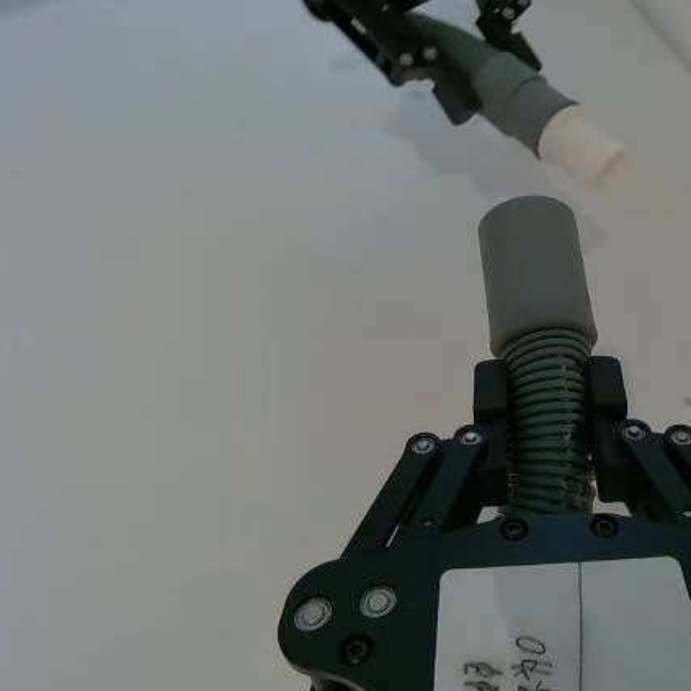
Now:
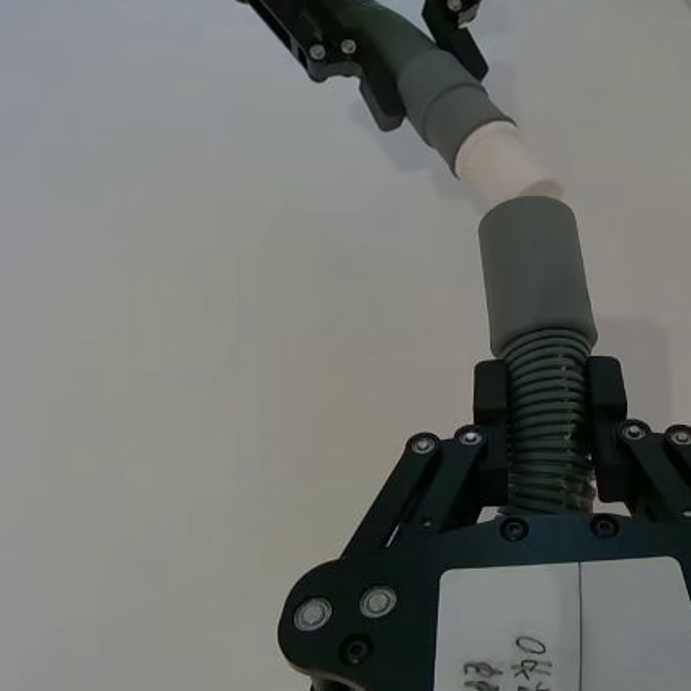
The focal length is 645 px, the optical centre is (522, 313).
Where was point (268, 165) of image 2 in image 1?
[251, 202]
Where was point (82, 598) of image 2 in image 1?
[81, 628]
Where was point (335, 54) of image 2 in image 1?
moved
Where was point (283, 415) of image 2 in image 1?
[275, 441]
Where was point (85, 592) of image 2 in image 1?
[84, 621]
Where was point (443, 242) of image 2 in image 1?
[423, 273]
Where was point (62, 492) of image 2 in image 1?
[57, 524]
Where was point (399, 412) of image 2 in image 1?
[388, 434]
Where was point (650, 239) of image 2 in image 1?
[618, 266]
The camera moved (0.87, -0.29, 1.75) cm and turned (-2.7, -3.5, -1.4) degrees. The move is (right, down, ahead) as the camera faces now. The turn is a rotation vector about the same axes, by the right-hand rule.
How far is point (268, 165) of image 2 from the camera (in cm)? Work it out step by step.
Same point in image 1: (251, 202)
Lens distortion: small
Corrected for the turn = (251, 202) rotated by (2.7, 3.5, 1.4) degrees = (297, 167)
Parallax in x = 297 - 268 = 29 px
Pixels from centre = 297 - 522 = -225 px
Depth = (focal length · move right - pixels from centre · move ahead) / parallax = (645 · 0.87 - (-225) · 1.75) / 29 = (561.15 - (-393.75)) / 29 = 954.9 / 29 = 32.9 cm
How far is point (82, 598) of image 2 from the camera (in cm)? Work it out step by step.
Same point in image 1: (81, 628)
Lens distortion: too large to triangulate
Depth ≈ 21.8 cm
